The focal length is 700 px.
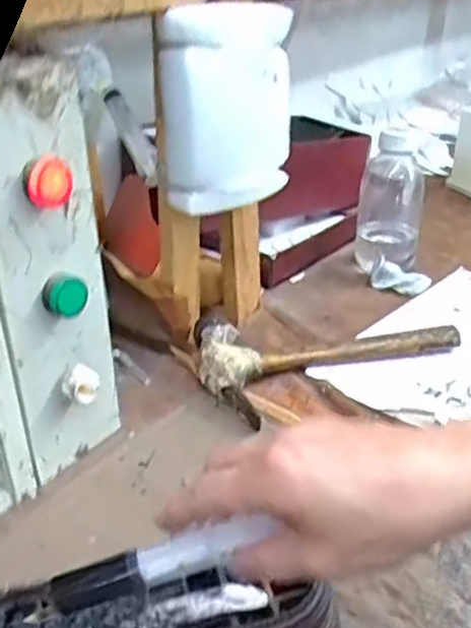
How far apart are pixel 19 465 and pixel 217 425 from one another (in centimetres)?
16.1

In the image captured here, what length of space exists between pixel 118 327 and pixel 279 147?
0.773 feet

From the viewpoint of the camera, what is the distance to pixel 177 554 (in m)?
0.33

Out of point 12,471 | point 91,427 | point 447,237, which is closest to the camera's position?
point 12,471

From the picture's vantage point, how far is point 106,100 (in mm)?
725

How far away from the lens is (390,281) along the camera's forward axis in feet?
2.54

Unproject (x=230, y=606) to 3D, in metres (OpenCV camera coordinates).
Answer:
(-0.003, 0.160, 0.376)

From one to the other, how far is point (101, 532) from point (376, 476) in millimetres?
251

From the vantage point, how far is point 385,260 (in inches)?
30.72

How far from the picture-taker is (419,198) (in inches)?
32.24

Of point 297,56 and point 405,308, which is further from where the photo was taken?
point 297,56

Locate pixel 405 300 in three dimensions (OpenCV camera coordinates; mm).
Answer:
(182, -14, 753)

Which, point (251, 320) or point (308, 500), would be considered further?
point (251, 320)

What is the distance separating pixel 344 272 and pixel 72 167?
42.9cm

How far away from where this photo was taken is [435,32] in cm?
144.3

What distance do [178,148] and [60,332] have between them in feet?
0.60

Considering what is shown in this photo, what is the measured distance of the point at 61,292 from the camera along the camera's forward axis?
0.47m

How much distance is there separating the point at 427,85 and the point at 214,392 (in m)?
1.06

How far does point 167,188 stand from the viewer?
592 millimetres

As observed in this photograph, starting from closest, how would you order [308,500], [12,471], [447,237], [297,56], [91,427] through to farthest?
[308,500]
[12,471]
[91,427]
[447,237]
[297,56]

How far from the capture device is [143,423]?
584 mm

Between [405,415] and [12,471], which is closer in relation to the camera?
[12,471]

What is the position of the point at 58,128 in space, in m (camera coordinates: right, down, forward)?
(-0.109, -0.114, 0.442)
